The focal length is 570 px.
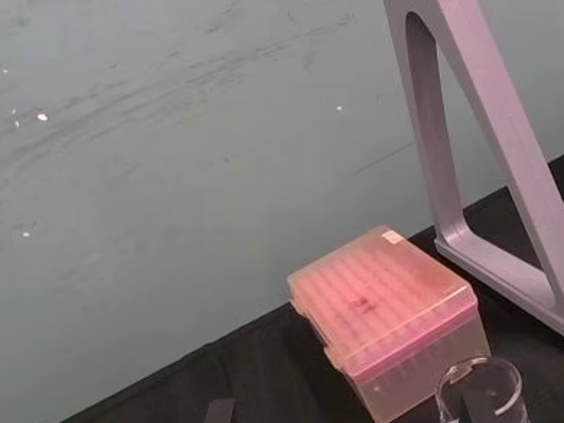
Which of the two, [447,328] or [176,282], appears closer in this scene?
[447,328]

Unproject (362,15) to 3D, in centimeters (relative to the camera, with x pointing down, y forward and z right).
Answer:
(-23.6, 67.8, 9.7)

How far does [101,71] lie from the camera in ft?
2.06

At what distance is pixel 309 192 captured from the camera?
72.8 centimetres

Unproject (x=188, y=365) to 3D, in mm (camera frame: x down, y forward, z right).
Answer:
(111, 422, -67)

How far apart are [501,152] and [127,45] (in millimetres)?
474

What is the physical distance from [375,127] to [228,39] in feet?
0.69

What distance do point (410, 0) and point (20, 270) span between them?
55.6cm

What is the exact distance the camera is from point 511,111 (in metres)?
0.27

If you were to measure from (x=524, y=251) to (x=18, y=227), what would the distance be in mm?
535

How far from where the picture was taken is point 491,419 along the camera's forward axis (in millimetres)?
164

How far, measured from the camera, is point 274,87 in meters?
0.68

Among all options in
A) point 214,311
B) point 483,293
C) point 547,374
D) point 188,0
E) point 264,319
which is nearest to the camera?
point 547,374

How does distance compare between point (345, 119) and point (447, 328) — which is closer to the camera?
point (447, 328)

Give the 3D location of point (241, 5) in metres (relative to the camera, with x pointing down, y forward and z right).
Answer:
(-0.232, 0.644, -0.045)

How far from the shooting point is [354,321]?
29.9 centimetres

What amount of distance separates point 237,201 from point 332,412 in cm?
41.8

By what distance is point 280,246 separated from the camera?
2.433ft

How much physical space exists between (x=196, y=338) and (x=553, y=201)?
56.7 cm

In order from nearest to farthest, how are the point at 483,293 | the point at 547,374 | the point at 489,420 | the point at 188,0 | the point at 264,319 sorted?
the point at 489,420 → the point at 547,374 → the point at 483,293 → the point at 264,319 → the point at 188,0

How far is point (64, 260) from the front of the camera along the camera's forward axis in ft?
2.23

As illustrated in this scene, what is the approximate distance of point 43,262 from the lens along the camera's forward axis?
0.68 meters

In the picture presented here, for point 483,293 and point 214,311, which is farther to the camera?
point 214,311
